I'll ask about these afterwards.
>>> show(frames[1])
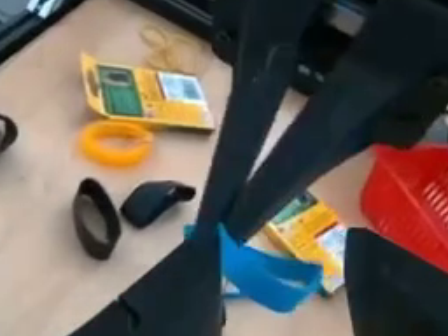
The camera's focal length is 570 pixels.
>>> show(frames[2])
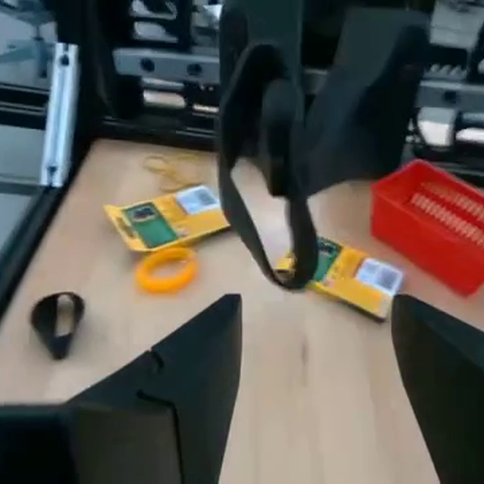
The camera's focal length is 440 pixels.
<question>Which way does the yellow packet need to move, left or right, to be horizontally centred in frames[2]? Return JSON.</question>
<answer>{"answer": "left"}</answer>
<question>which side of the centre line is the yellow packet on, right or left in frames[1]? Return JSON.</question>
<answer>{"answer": "left"}</answer>
